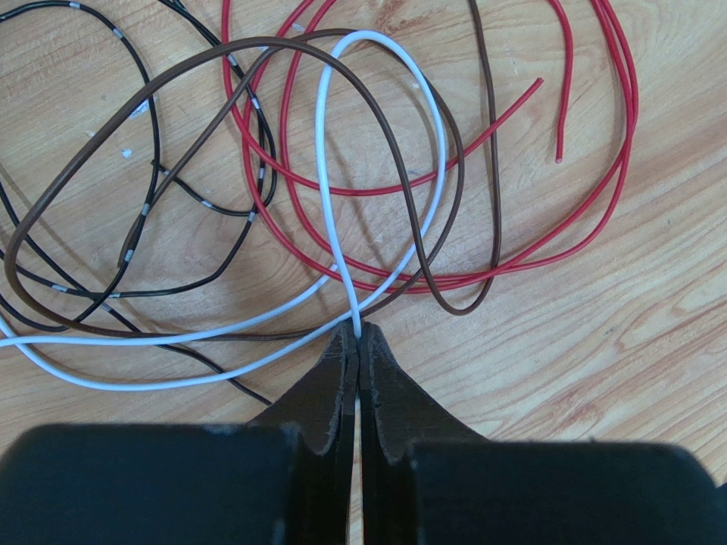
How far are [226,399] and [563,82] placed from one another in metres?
0.144

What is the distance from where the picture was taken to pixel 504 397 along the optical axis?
16.5cm

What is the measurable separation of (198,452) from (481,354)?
0.140 m

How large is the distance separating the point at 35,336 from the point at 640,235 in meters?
0.191

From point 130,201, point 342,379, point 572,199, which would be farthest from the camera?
point 572,199

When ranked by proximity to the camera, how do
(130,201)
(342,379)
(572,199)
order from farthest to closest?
(572,199) > (130,201) > (342,379)

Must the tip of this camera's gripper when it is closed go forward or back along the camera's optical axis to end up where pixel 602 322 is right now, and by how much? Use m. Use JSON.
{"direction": "forward", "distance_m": 0.019}

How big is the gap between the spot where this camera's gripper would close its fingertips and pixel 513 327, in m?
0.053

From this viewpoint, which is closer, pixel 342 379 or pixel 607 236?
pixel 342 379

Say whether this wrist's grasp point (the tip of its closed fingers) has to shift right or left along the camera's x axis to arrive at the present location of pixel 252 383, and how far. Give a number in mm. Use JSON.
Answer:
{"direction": "left", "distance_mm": 33}

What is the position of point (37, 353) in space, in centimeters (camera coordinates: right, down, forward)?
(-9.3, 2.3, 13.8)

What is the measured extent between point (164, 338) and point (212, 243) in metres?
0.031

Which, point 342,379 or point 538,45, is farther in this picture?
point 538,45

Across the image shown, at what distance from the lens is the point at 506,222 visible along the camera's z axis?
0.157m

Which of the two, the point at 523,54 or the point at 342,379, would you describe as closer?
the point at 342,379

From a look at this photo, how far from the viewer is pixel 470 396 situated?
0.163 meters

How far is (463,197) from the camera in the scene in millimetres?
154

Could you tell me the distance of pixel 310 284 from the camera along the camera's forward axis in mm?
149

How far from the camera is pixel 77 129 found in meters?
0.133

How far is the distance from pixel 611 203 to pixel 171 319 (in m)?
0.142

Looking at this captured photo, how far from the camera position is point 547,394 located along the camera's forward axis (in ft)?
0.551

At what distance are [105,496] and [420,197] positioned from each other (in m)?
0.131

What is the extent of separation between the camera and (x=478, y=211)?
155 millimetres

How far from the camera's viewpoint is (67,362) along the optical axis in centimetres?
14.0

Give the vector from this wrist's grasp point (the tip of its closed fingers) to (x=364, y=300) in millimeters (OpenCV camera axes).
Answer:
(2, -12, 3)

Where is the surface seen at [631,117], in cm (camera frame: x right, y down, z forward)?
(8.6, -4.9, 15.7)

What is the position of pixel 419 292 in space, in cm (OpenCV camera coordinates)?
(1.7, 0.6, 15.4)
